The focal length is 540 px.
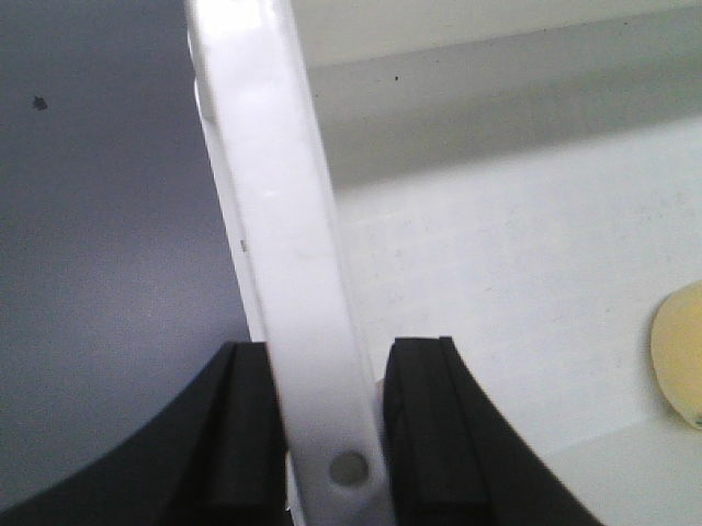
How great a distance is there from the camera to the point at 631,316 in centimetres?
34.1

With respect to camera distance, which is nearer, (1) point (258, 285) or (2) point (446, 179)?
(1) point (258, 285)

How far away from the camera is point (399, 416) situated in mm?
84

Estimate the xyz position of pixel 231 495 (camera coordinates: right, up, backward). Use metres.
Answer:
(-0.014, -0.033, -0.070)

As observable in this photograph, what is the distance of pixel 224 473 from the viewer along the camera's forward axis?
7.4cm

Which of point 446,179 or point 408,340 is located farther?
point 446,179

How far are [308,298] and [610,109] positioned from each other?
0.331 meters

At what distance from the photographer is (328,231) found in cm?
8.6

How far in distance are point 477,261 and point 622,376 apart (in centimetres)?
12.0

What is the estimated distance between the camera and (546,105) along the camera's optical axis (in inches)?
13.29

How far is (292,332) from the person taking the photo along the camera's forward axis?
0.084 metres

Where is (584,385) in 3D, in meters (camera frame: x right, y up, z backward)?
(0.151, -0.090, -0.335)

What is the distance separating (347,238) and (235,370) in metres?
0.232

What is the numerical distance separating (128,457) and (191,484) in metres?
0.010

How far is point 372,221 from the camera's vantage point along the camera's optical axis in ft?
1.057

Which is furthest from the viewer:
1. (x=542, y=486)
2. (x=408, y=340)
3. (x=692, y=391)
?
(x=692, y=391)

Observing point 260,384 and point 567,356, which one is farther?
point 567,356

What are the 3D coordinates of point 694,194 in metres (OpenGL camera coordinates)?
(0.223, 0.028, -0.341)

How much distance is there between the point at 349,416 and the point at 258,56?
0.190 feet

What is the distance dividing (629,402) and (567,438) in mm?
45

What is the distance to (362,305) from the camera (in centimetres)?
32.6

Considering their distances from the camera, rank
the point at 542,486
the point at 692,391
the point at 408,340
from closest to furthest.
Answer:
the point at 542,486 → the point at 408,340 → the point at 692,391

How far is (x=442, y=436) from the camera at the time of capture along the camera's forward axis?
0.077 m
